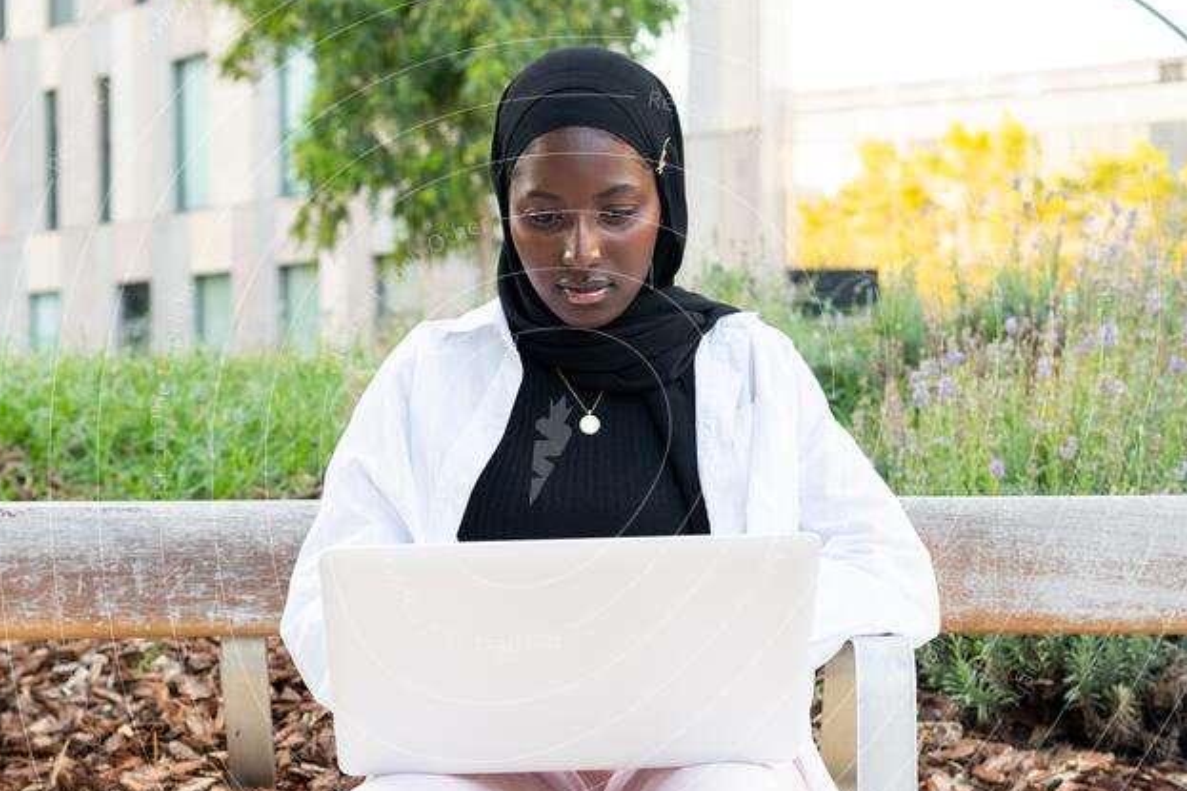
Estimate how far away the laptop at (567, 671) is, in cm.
135.8
